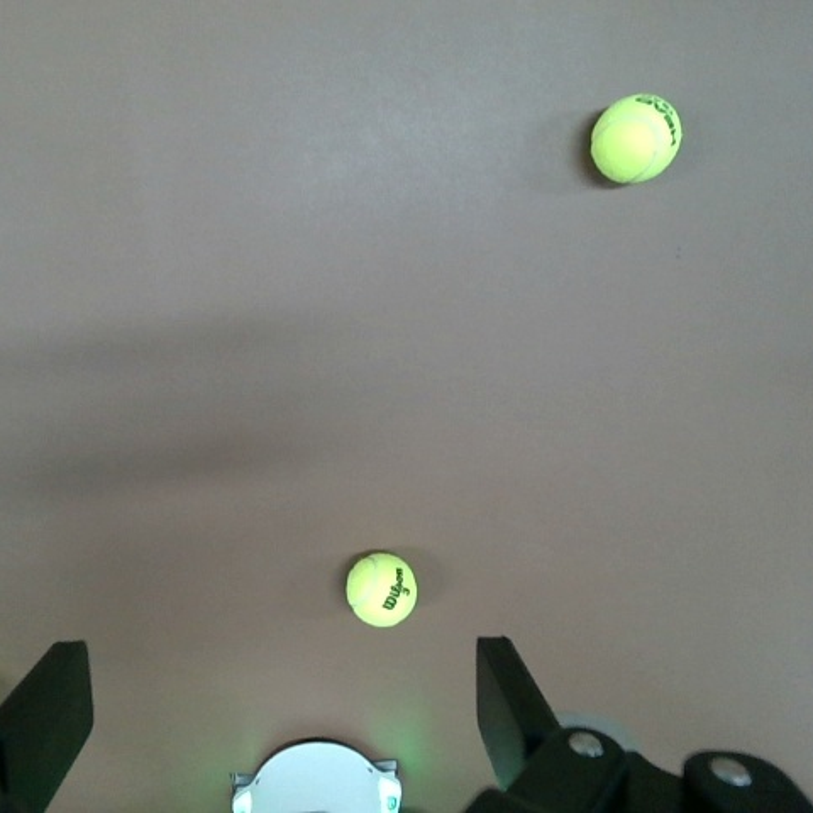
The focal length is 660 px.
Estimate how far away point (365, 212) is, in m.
0.565
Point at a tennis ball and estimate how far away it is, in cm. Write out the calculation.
Location: (637, 131)
Endpoints: (607, 109), (664, 166)
Size in the image = √((664 - 607)² + (166 - 109)²) = 81 px
Physical size ≈ 6.4 cm
Depth = focal length × physical size / size in the image = 660 × 6.4 / 81 = 52.1 cm
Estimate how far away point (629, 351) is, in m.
0.605
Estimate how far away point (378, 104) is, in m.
0.541
